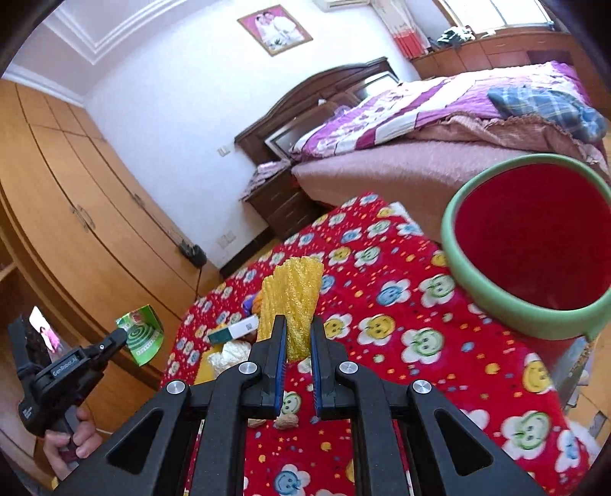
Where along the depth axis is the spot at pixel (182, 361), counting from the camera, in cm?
41.5 cm or so.
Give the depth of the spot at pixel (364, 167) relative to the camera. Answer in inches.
It's roughly 36.9 in from the lens.
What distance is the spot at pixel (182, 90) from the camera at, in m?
Around 1.556 m.
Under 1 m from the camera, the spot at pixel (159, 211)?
Nope.
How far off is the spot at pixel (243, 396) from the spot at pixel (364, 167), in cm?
102.5 cm or so.
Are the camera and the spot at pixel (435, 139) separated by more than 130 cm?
Nope.
